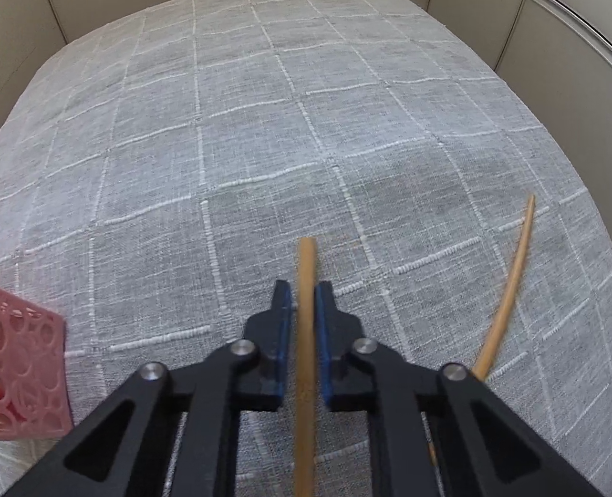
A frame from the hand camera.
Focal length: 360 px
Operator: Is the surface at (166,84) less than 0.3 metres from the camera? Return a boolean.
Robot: True
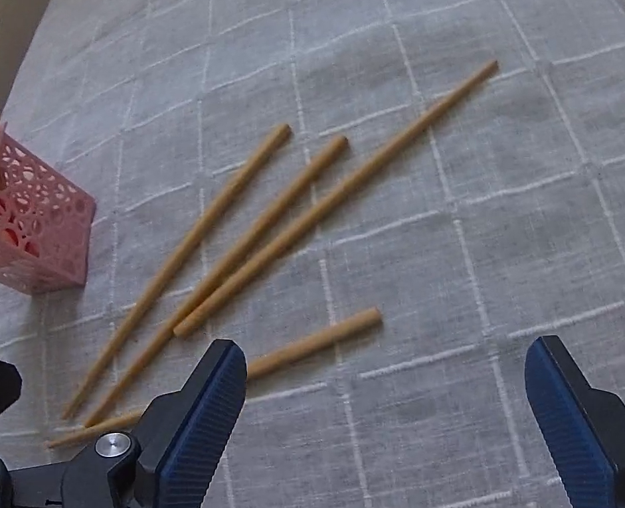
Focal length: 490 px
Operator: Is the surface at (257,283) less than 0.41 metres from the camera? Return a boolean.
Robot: True
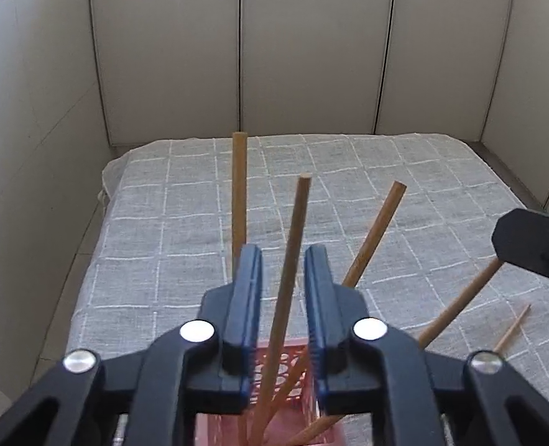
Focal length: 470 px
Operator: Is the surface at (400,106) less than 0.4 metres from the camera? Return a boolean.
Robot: False
